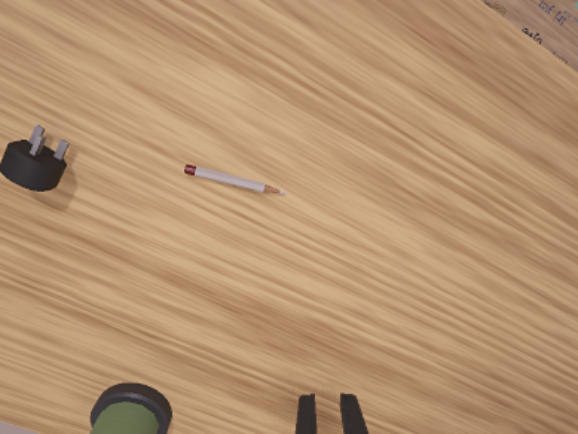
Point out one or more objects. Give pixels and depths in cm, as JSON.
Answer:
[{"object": "charger", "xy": [34, 162], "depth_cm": 33.3}, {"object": "pencil", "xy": [229, 179], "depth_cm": 37.3}]

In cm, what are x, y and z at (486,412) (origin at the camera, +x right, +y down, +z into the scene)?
(25.2, 24.9, 47.5)

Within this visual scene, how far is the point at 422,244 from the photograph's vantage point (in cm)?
40.5

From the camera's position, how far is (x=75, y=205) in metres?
0.387

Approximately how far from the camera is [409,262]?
411 mm

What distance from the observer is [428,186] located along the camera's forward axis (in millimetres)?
387

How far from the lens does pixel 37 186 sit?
342mm

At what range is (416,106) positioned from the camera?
36.5cm

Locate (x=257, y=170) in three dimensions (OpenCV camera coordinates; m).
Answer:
(-0.029, -0.043, 0.380)

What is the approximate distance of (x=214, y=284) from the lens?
1.360 ft

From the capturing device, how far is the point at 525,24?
1027 mm

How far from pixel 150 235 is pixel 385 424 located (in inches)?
14.46

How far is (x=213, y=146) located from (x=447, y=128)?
0.219 metres

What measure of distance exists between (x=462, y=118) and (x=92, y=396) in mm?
504
